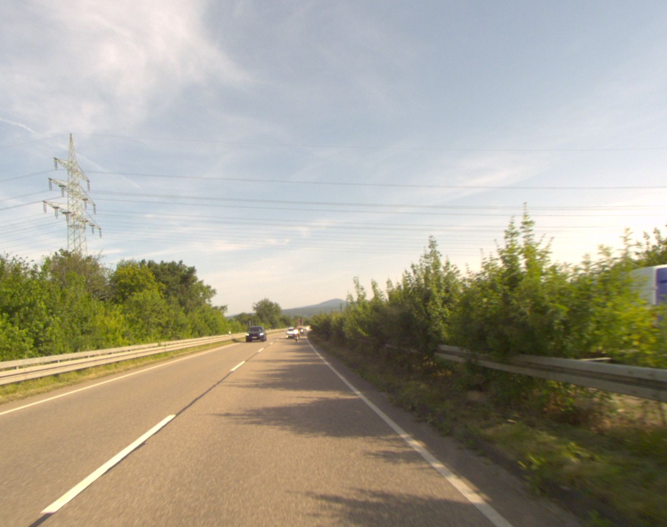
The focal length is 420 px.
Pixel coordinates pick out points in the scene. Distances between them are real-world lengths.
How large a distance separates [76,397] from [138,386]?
2152 millimetres

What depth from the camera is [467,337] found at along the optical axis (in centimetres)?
669

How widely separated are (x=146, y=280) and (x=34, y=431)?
168 feet

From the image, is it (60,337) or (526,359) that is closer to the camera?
(526,359)

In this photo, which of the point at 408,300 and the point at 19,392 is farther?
the point at 408,300

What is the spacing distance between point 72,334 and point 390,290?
15745 mm

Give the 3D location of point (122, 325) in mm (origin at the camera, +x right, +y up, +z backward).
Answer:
(-13165, -3768, -24242)

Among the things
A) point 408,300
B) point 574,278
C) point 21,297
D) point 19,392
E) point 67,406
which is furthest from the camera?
point 21,297

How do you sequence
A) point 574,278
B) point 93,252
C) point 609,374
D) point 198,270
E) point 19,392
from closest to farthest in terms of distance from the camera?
point 609,374, point 574,278, point 19,392, point 93,252, point 198,270

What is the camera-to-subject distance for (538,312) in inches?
224

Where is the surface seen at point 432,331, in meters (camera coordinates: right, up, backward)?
(2.15, -1.55, -9.49)

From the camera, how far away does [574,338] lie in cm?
550

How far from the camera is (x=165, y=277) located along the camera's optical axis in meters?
70.8

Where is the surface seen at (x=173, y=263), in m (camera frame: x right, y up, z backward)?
(-29.97, -0.08, -75.55)

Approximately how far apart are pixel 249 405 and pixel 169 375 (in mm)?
7414

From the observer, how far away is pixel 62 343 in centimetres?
1773

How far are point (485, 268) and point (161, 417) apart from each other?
6361mm

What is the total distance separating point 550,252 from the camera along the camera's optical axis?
6785 mm

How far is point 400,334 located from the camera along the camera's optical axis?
11.4 meters

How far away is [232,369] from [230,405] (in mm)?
7829

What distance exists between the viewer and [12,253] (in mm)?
34073

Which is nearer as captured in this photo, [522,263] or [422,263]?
[522,263]

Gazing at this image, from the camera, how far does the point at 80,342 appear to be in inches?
733
